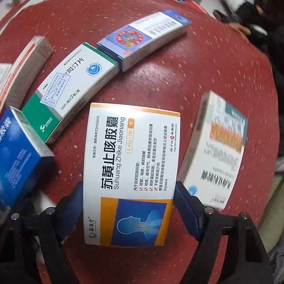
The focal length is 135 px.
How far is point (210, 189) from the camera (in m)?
0.128
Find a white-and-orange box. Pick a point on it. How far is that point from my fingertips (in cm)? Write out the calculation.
Where the fingertips would meet: at (130, 183), depth: about 12.9 cm
White-and-orange box: at (132, 175), depth: about 9.9 cm
Forward = object depth - fingertip depth = 9.9 - 12.9 = -3.0 cm
Right of the fingertips: about 0.1 cm
Down from the fingertips: about -1.5 cm
Distance = sqrt(forward^2 + right^2 + down^2) = sqrt((-3.0)^2 + 0.1^2 + (-1.5)^2) = 3.4 cm
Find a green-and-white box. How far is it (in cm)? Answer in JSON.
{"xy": [73, 87], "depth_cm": 13.1}
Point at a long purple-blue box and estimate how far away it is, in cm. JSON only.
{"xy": [143, 35], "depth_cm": 12.8}
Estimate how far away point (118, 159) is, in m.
0.100
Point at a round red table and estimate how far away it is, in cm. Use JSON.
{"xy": [206, 72], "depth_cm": 14.9}
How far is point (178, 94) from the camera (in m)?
0.149
